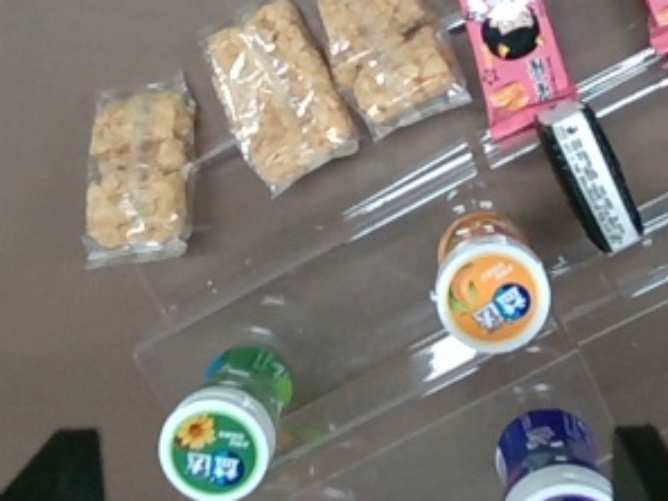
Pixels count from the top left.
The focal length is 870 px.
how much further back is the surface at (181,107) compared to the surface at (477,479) 4.1 in
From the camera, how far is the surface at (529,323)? 16.6 in
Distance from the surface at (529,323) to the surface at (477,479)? 3.8 in
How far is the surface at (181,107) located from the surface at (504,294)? 10.3 in
